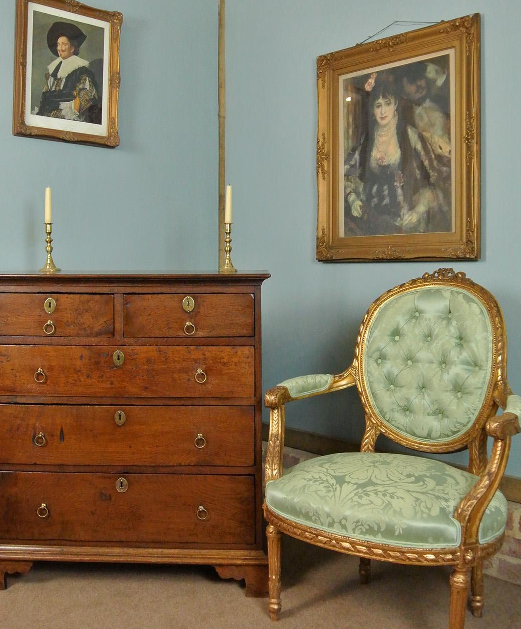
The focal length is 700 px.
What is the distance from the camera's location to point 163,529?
304 centimetres

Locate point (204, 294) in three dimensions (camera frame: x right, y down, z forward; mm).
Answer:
(-237, -85, 2980)

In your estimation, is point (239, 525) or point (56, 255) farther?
point (56, 255)

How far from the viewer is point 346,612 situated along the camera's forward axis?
2.84 m

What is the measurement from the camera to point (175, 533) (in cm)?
304

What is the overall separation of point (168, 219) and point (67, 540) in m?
2.02

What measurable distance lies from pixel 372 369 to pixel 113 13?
2.44 meters

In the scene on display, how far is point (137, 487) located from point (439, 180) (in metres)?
2.01

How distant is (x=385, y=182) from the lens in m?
3.64

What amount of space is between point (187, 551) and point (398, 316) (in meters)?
1.37

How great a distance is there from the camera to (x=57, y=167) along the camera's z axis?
3.80 metres

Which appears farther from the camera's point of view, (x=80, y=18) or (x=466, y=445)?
(x=80, y=18)

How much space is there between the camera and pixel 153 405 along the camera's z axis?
301 cm

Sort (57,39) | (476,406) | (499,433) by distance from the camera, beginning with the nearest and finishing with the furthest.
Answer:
(499,433), (476,406), (57,39)

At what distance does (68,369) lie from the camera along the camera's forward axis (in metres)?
3.00

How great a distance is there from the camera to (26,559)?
3.03m

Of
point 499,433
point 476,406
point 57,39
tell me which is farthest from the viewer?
point 57,39

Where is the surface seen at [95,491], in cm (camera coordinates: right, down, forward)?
(-72, 77, 304)

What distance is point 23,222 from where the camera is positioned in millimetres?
3696

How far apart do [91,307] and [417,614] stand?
1847 mm

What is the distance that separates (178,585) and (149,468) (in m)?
0.54

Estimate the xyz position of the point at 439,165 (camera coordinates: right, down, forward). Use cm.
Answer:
(85, -71, 341)

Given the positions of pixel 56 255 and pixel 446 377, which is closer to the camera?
pixel 446 377
